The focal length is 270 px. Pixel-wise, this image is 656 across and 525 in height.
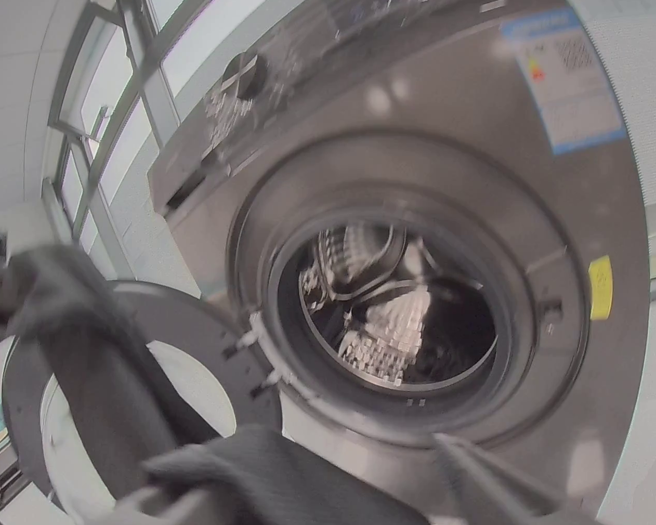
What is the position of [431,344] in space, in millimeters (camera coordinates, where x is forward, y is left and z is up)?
(430, -178, -139)

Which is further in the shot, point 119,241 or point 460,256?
point 119,241

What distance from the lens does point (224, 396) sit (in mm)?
354

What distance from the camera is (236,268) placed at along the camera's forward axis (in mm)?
384

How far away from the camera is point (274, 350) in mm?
409

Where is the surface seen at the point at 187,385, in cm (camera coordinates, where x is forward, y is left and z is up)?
(33.2, 20.0, -16.8)

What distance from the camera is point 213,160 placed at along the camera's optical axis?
31.7cm

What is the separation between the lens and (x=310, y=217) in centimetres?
29.3

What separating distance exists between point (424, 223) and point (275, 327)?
0.846 feet

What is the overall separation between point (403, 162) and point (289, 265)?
0.19 meters

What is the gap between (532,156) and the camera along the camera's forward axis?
169 millimetres

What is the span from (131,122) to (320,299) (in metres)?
1.94

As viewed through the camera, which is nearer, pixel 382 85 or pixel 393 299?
pixel 382 85

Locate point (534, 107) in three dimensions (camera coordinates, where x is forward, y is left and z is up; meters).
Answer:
(0.156, -0.149, 0.120)

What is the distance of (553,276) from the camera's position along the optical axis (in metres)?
0.19

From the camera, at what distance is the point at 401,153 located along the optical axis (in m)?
0.23

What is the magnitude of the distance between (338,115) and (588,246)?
0.24 m

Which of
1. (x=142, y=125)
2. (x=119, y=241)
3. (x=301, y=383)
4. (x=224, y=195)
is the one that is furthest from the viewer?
(x=119, y=241)

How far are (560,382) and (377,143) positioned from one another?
0.30 m

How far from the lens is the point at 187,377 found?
332mm

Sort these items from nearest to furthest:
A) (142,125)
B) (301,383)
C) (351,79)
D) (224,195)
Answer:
(351,79) → (224,195) → (301,383) → (142,125)

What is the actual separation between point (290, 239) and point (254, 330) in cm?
18.0

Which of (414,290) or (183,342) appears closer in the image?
(183,342)
